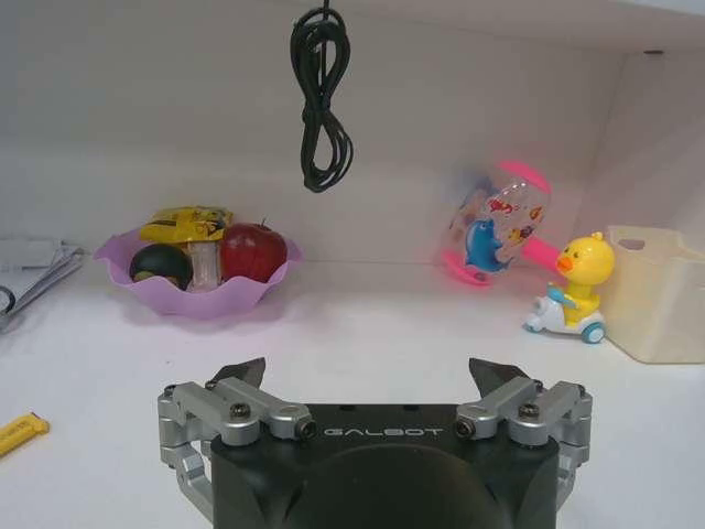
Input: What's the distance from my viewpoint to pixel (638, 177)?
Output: ~58.0 cm
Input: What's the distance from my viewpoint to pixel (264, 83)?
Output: ~52.9 cm
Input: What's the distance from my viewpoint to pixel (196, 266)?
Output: ~48.4 cm
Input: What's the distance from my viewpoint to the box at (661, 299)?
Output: ~43.6 cm
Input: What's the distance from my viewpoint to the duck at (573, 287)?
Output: ~48.0 cm
